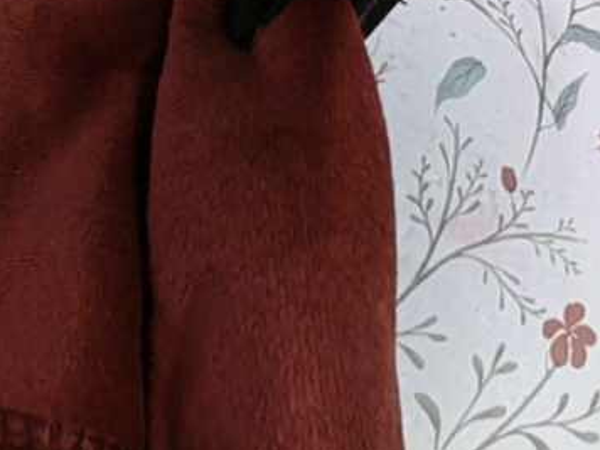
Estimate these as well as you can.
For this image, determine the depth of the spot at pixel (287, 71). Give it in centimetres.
11.0 centimetres.
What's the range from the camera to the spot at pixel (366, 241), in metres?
0.100 metres.
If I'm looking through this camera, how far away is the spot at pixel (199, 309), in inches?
3.8 inches.
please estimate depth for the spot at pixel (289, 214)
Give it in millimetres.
98 millimetres.
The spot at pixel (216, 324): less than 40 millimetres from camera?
Nope.
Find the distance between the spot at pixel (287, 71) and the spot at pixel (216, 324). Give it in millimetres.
50 millimetres.
